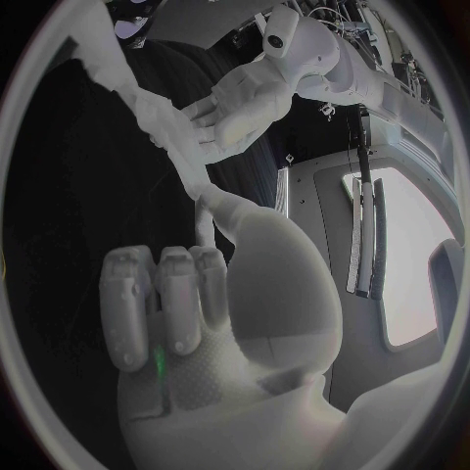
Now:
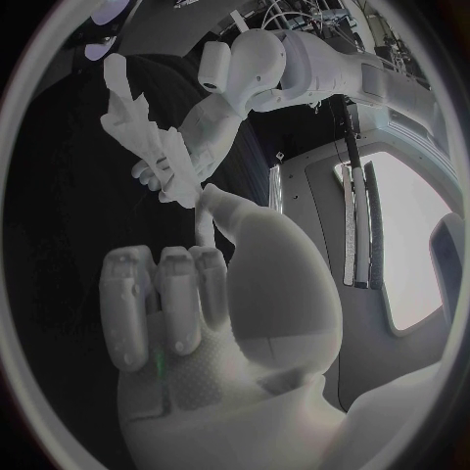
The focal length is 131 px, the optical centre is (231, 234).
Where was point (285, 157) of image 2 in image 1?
[294, 160]
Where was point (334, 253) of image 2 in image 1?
[336, 261]
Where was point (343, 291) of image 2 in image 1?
[345, 297]
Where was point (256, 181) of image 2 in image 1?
[264, 181]
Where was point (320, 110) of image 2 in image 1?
[333, 118]
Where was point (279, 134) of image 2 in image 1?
[290, 137]
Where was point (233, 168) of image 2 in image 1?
[244, 166]
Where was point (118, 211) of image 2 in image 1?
[132, 196]
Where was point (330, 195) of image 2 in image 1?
[337, 204]
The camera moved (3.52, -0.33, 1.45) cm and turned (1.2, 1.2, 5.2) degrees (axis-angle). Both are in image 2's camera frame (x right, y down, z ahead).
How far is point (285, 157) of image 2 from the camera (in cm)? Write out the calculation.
Match in image 1: (294, 160)
Lens distortion: too large to triangulate
Depth ~ 263.8 cm
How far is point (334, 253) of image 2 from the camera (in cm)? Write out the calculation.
Match in image 1: (336, 261)
Lens distortion: too large to triangulate
Depth ~ 113.9 cm
